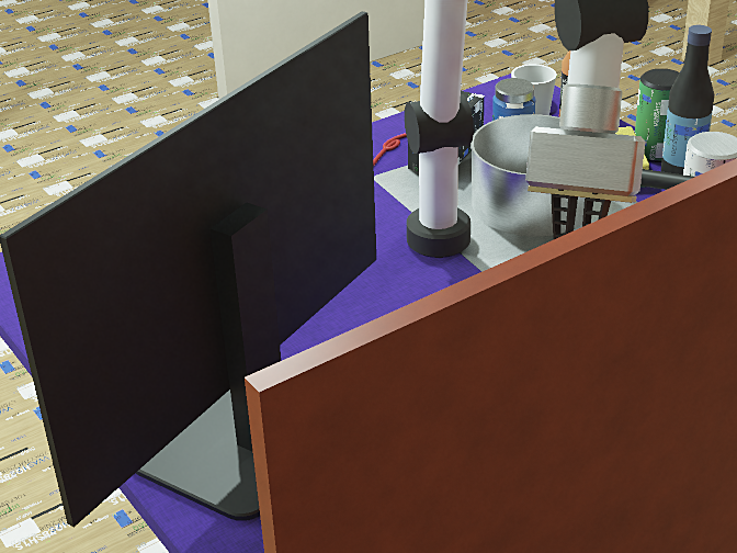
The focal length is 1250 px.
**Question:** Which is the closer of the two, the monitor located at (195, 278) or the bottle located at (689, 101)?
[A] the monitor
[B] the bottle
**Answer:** A

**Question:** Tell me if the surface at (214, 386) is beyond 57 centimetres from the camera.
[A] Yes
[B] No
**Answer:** A

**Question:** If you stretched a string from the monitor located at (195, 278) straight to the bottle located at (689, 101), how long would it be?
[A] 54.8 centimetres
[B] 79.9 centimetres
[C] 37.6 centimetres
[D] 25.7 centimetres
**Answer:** B

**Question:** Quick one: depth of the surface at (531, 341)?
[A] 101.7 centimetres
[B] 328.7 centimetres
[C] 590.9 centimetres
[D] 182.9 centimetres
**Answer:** A

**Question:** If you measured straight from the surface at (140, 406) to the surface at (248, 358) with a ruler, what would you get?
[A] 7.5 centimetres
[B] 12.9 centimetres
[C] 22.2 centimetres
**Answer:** B

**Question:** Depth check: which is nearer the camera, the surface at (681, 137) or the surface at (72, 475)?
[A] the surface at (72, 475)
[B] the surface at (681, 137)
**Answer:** A

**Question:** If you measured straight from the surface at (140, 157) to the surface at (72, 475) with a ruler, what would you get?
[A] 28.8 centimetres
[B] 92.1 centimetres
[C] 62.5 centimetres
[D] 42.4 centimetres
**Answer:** A

